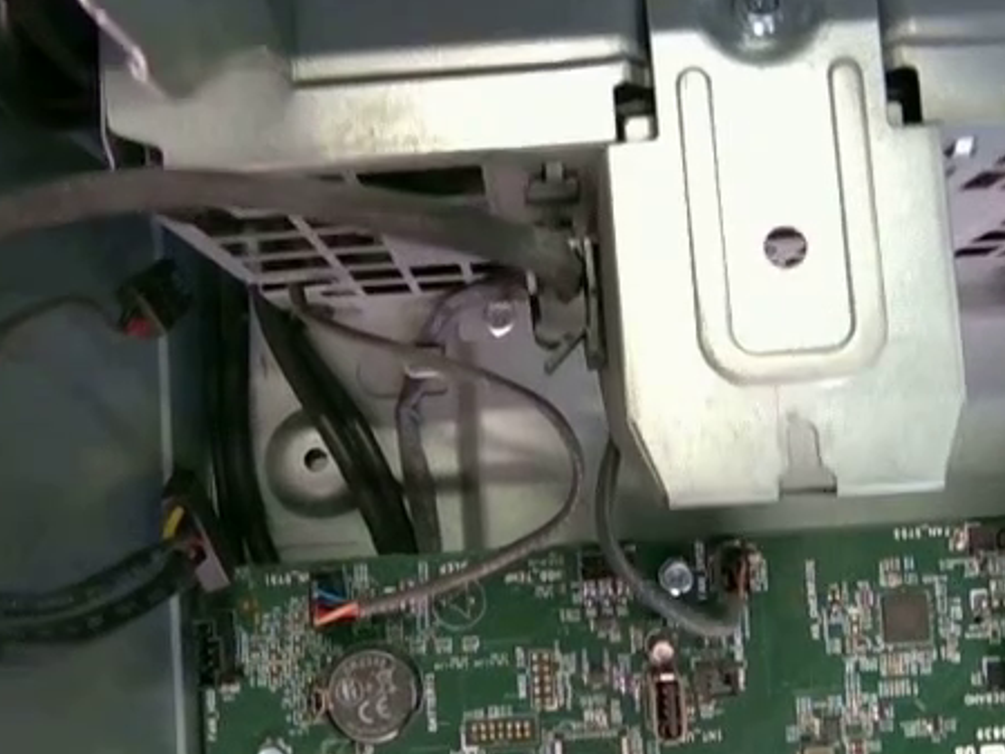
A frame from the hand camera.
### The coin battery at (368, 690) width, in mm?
That'd be about 22 mm.

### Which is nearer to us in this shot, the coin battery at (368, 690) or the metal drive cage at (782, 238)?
The closer one is the metal drive cage.

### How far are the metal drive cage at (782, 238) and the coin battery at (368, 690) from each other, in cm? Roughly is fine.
Around 13 cm, point to point.

